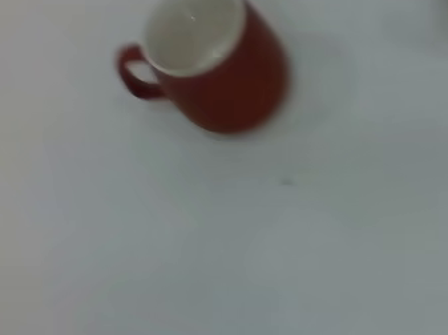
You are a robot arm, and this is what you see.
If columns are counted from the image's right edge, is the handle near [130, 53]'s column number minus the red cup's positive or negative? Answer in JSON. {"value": "positive"}
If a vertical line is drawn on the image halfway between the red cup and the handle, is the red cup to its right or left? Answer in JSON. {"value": "right"}
